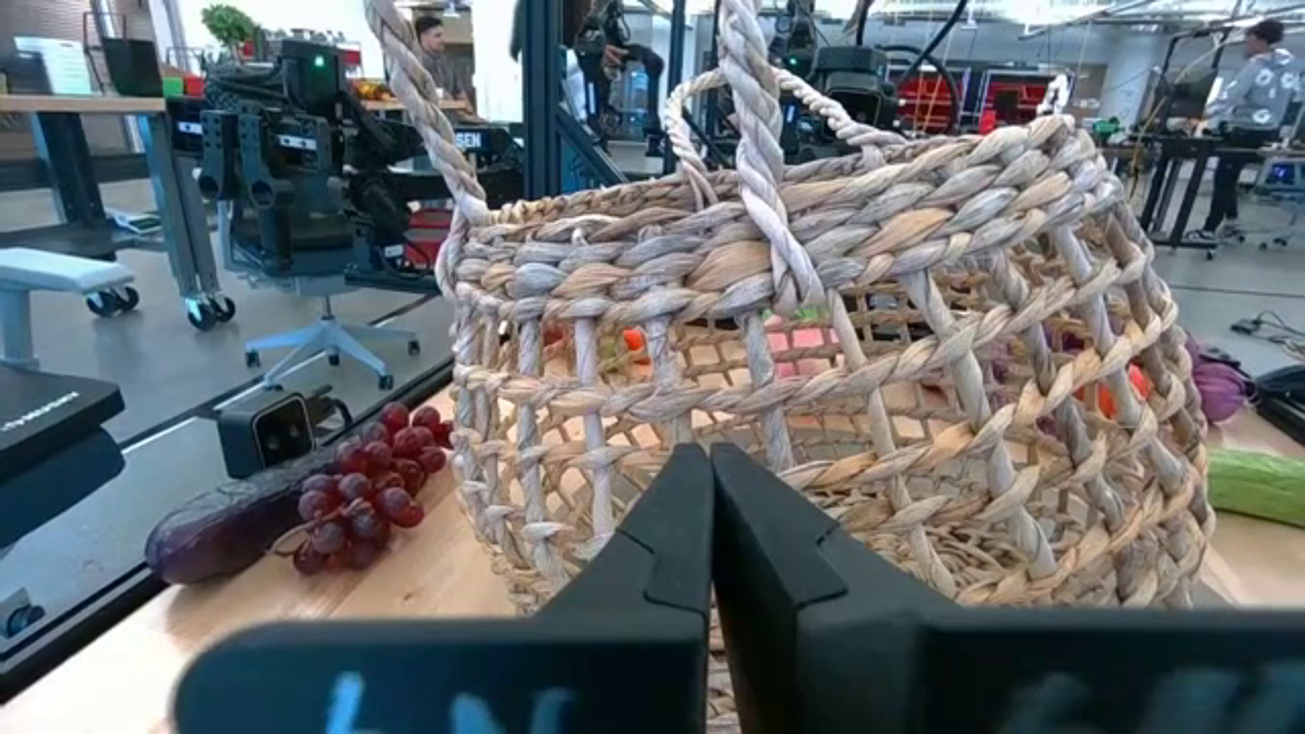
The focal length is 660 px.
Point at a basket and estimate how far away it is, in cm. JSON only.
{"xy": [890, 282], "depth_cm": 17.5}
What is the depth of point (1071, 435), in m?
0.18
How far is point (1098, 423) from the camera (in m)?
0.18
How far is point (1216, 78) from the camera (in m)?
4.31
